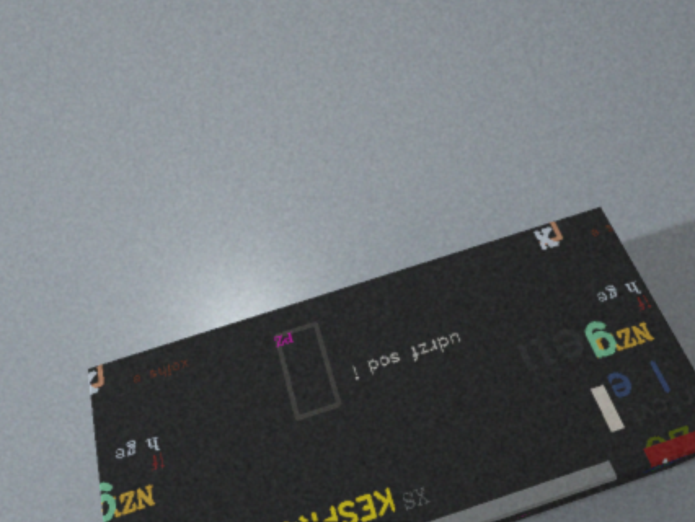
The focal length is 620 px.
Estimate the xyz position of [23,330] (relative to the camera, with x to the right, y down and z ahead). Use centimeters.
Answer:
(-12.2, 2.6, 23.9)

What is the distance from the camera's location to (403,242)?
237 millimetres

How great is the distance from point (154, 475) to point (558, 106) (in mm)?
207

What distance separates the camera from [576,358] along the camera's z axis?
6.43 inches

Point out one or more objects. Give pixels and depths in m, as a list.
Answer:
- box (395, 410): 0.163 m

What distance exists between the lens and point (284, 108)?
275 millimetres

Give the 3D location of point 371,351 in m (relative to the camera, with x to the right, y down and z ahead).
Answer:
(0.007, 0.025, 0.171)

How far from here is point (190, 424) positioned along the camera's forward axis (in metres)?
0.17

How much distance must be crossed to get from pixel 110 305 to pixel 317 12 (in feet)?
0.55

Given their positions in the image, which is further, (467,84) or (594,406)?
(467,84)

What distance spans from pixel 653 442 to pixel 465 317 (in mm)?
57

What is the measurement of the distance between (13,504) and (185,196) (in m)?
0.13

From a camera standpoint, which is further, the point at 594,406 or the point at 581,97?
the point at 581,97

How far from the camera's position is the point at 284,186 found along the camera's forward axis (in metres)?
0.26

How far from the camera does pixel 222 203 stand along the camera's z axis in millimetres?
255

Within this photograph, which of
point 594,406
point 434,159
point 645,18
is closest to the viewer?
point 594,406

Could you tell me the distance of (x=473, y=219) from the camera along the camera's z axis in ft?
0.78

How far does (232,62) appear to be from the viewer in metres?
0.29
